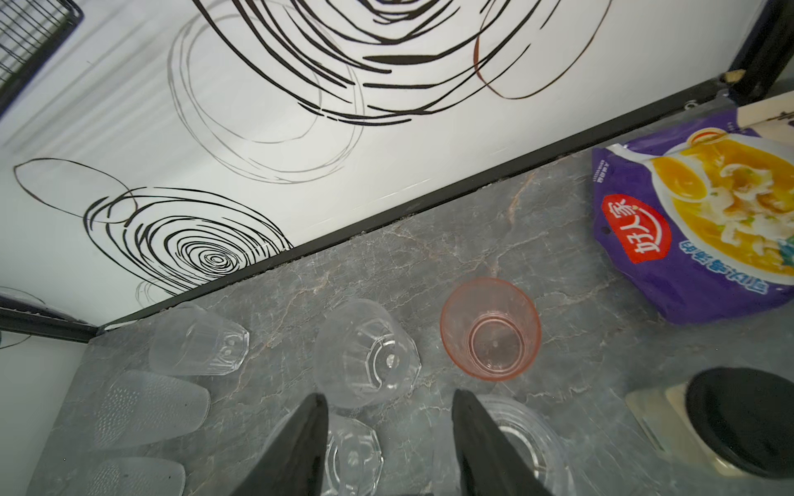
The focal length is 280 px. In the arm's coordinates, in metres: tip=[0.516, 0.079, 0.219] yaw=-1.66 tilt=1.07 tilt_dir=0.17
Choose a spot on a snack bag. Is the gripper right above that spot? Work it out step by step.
Snack bag: pixel (693, 199)
Going straight down, the gripper lands at: (481, 418)
Gap right in the picture ~ 0.216 m
Gap up in the picture ~ 0.155 m
Picture right, in the arm's axes = (cos(yaw), sin(yaw)) = (cos(-1.66), sin(-1.66)) = (-0.089, -0.996)
Picture up, in the arm's axes = (-sin(yaw), cos(yaw)) = (0.996, -0.089)
Move = gap right * picture right + gap up * picture up = 0.216 * (-0.089, -0.996) + 0.155 * (0.996, -0.089) = (0.135, -0.229) m
Goal = tip + move = (0.516, 0.079) + (0.135, -0.229) = (0.651, -0.150) m
Length of the move = sqrt(0.135**2 + (-0.229)**2) = 0.266 m
Lined up (within 0.02 m)? 0.266 >= 0.02, so no
